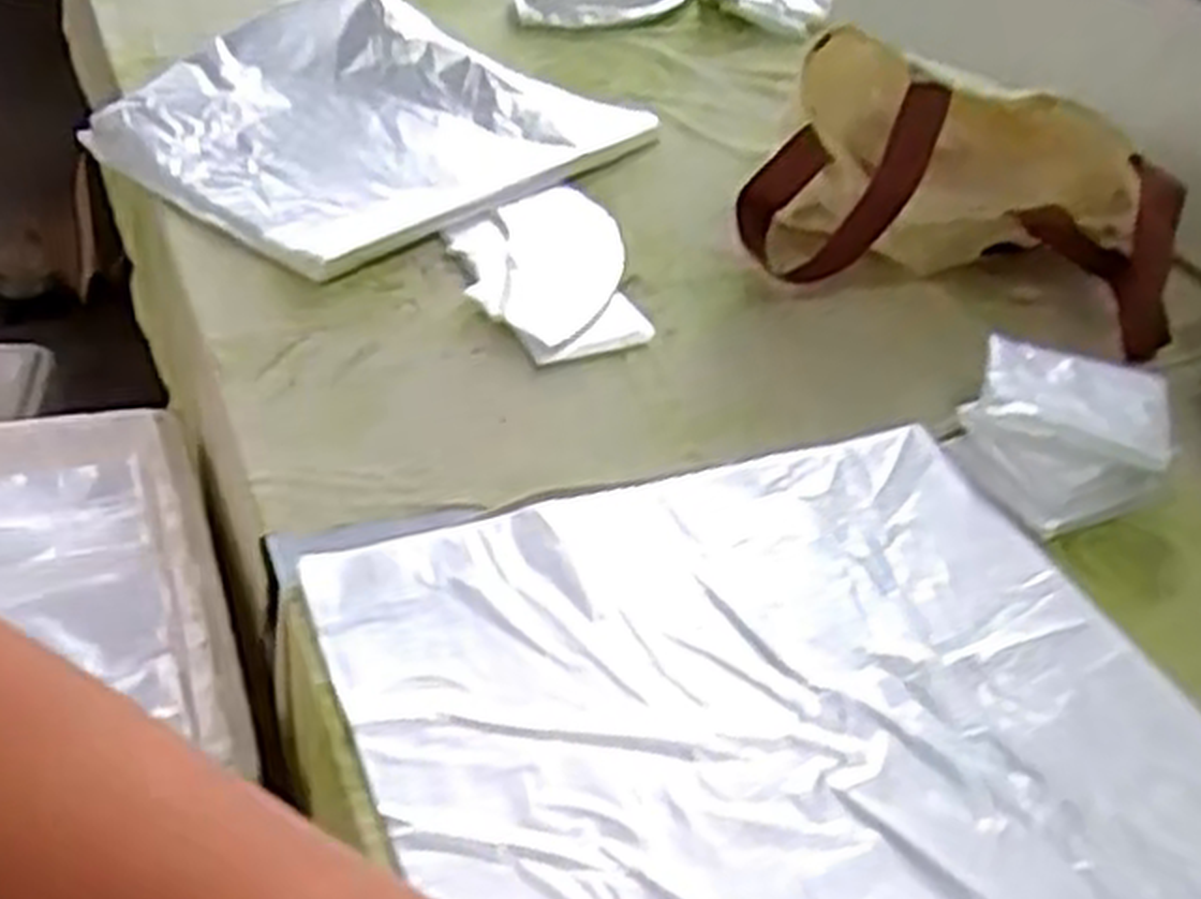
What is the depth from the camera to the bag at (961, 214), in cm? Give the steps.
Edge pixels: (747, 180), (1170, 276)
True span parallel to the image plane ≈ 24.6 cm
Span in pixels = √((1170 − 747)² + (276 − 180)²) = 434 px
Focal length ≈ 1300 px
Depth = focal length × true span ÷ span in pixels = 1300 × 24.6 ÷ 434 = 73.7 cm
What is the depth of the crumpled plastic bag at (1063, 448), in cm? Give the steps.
Edge pixels: (957, 415), (1170, 468)
True span parallel to the image plane ≈ 10.5 cm
Span in pixels = √((1170 − 957)² + (468 − 415)²) = 219 px
Depth = focal length × true span ÷ span in pixels = 1300 × 10.5 ÷ 219 = 62.3 cm
